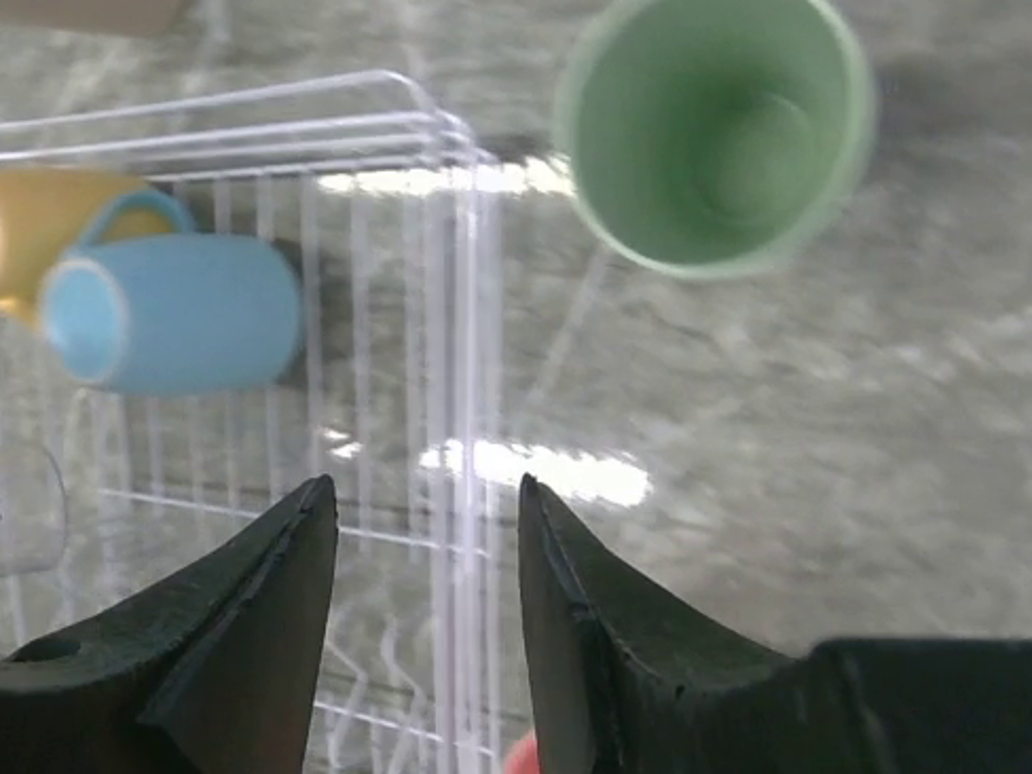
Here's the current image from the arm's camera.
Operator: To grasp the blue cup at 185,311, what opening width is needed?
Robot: about 4.7in
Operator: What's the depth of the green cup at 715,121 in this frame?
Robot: about 13.9in
